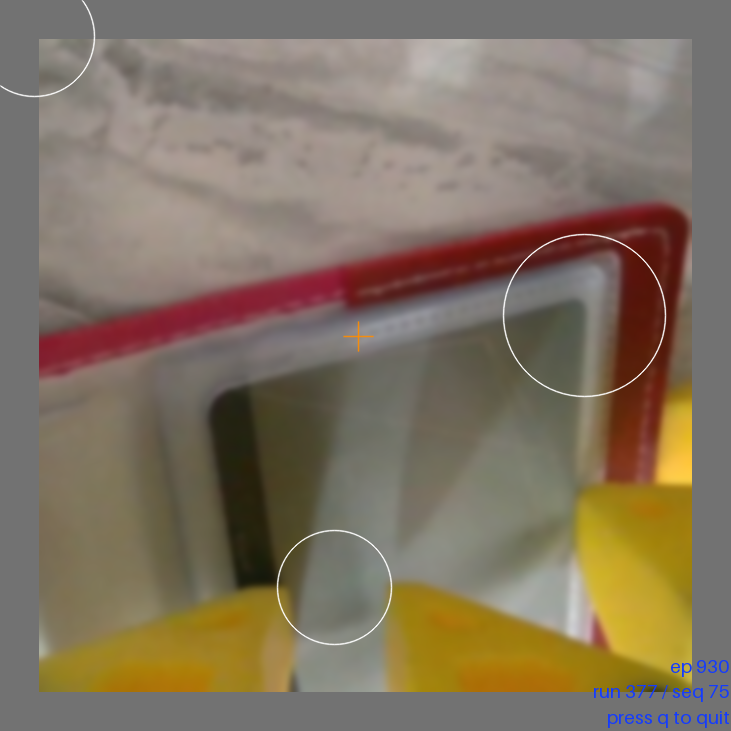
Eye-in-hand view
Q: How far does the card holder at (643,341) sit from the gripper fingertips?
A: 6.6 cm.
